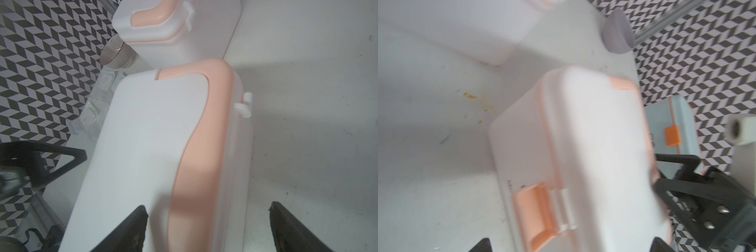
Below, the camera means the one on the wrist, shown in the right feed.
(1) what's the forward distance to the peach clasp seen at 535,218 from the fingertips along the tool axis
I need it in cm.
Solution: About 3.6 centimeters along the axis.
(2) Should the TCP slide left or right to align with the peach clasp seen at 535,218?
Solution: Looks like left.
